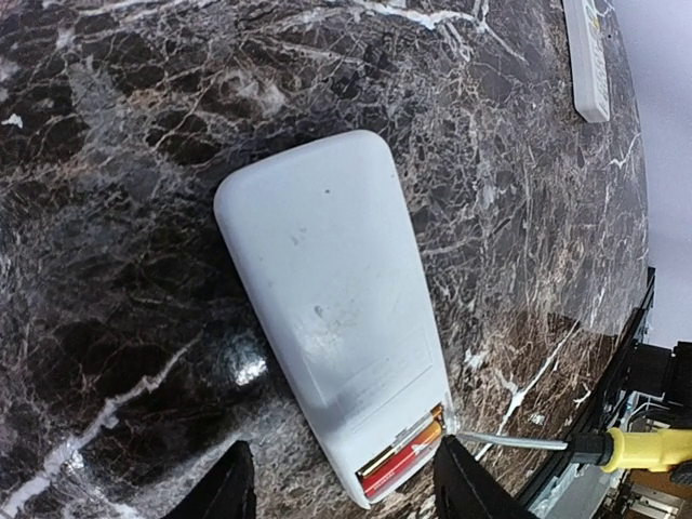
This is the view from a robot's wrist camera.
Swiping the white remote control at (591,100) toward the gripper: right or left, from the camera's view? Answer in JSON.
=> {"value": "left"}
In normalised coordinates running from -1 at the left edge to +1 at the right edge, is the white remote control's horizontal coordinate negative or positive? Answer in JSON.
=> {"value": "positive"}
